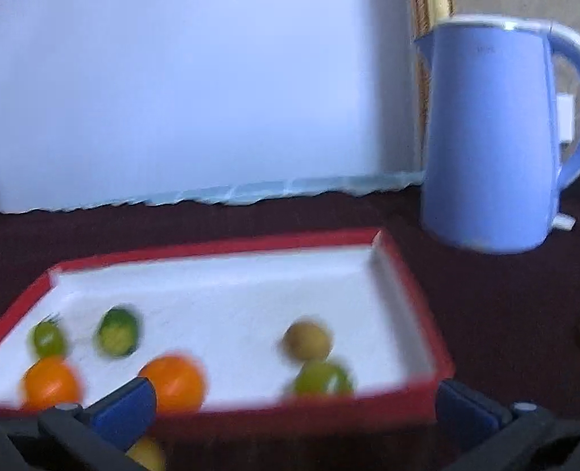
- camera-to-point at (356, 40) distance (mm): 793
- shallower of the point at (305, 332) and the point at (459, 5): point at (305, 332)
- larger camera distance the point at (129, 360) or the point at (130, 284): point at (130, 284)
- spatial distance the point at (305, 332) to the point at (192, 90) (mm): 777
